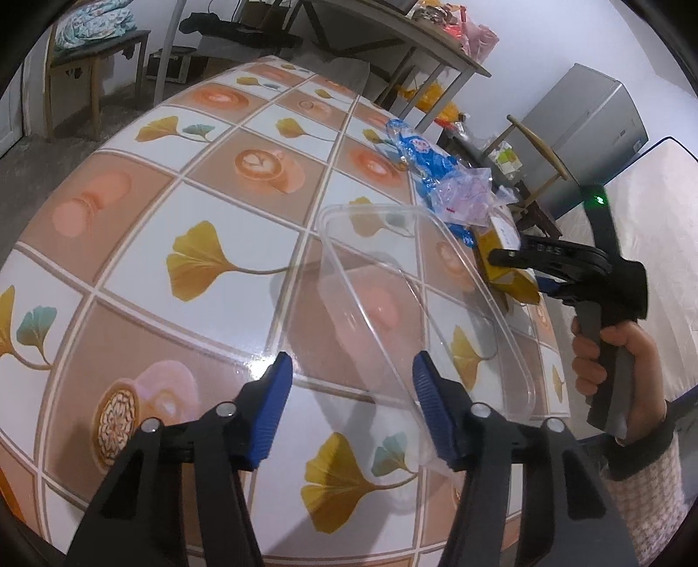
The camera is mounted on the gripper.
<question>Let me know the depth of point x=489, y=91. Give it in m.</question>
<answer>It's 1.439 m away.</answer>
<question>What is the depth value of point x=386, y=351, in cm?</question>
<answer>Somewhere near 16.3 cm.</answer>
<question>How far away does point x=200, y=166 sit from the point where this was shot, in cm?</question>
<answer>Maybe 15.9 cm.</answer>
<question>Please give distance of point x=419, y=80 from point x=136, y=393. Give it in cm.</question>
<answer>Straight line: 222.2 cm.</answer>
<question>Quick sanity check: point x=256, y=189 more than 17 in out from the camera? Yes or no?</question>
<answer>No</answer>
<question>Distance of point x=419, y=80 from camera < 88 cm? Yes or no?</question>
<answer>No</answer>
